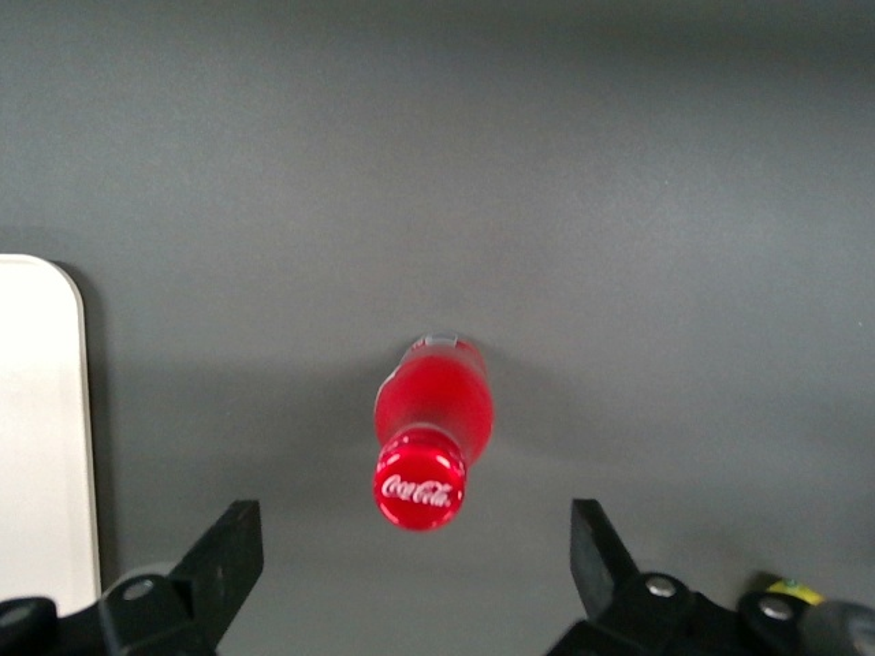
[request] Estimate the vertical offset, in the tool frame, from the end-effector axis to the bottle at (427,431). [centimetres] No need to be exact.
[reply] Go 2 centimetres up.
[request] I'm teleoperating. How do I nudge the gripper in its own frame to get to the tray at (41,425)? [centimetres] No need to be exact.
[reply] It's 24 centimetres left, 3 centimetres down and 16 centimetres forward in the gripper's frame.
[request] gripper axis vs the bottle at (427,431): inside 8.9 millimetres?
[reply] No
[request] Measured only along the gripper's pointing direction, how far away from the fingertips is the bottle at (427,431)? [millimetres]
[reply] Estimated 12 millimetres.
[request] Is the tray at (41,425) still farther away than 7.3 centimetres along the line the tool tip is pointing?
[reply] Yes
